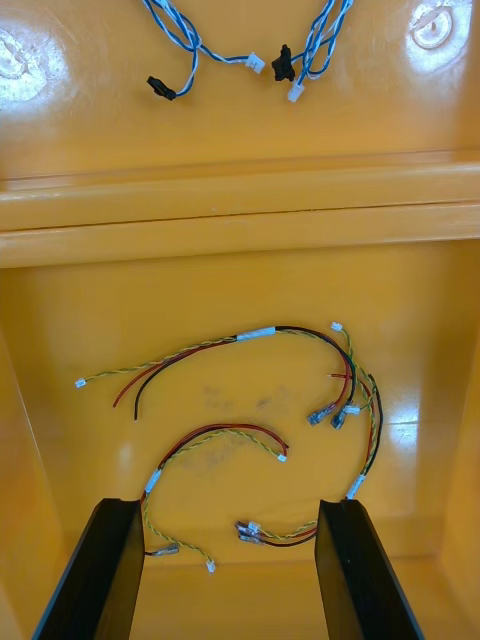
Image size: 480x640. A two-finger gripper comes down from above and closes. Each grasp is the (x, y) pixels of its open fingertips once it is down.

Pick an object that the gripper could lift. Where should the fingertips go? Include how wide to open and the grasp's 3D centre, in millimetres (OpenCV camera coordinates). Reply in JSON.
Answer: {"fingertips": [[257, 39], [325, 92]], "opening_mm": 41, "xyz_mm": [30, -124, 190]}

